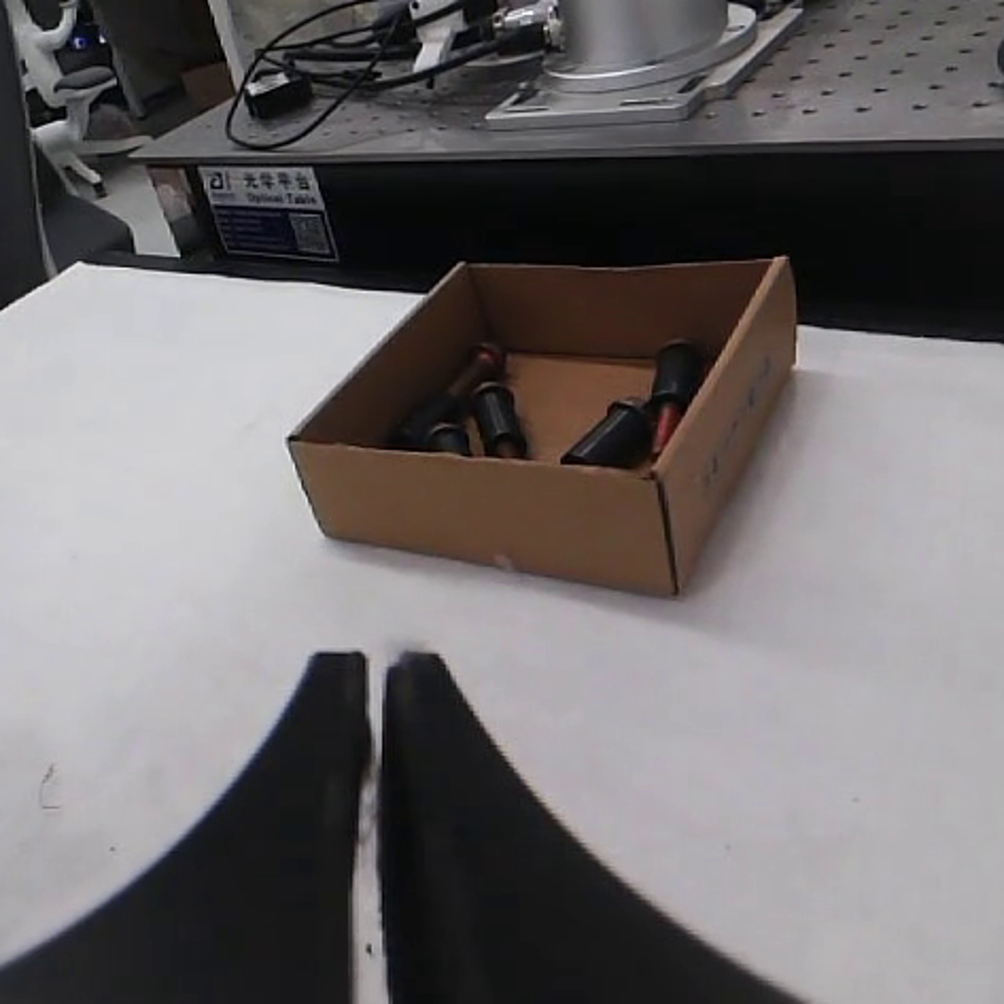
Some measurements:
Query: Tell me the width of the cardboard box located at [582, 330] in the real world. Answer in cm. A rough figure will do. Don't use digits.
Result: Eighteen centimetres
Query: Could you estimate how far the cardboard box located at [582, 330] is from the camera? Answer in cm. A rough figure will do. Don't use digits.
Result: Forty-seven centimetres
